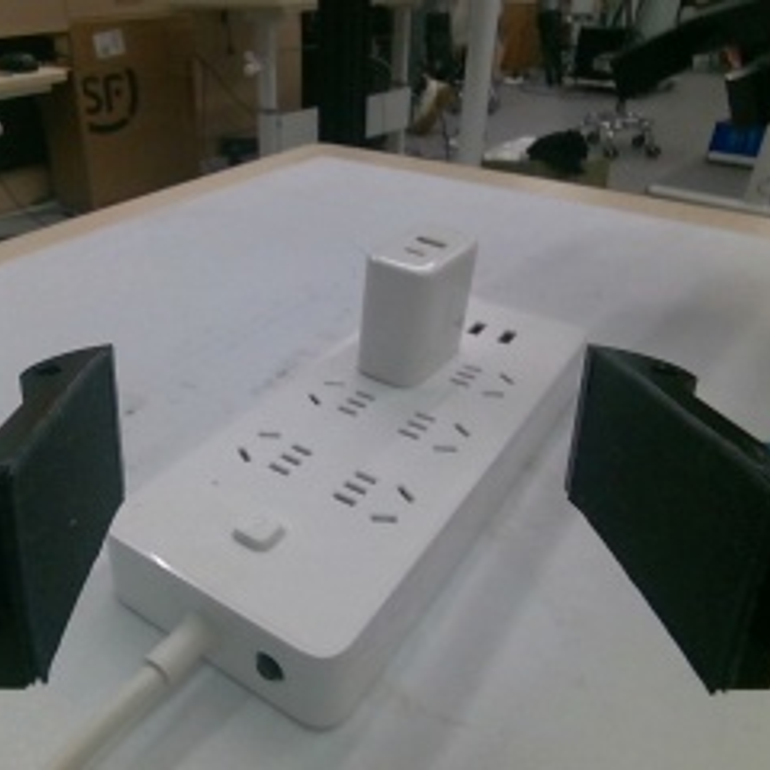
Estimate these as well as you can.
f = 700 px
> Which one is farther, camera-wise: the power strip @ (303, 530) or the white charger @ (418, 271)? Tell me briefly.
It would be the white charger.
